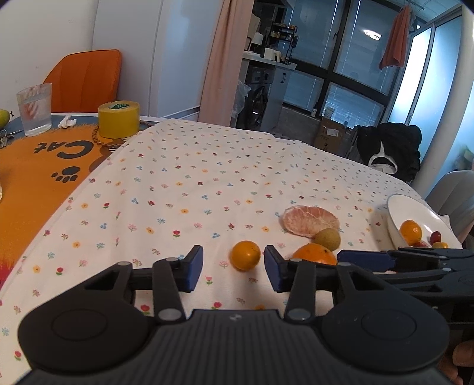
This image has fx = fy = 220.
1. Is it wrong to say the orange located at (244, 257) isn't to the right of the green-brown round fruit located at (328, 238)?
no
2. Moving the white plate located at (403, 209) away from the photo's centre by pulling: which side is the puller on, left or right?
right
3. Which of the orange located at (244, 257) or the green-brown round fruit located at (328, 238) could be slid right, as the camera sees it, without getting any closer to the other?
the green-brown round fruit
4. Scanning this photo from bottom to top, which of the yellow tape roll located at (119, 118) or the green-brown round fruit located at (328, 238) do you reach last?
the yellow tape roll
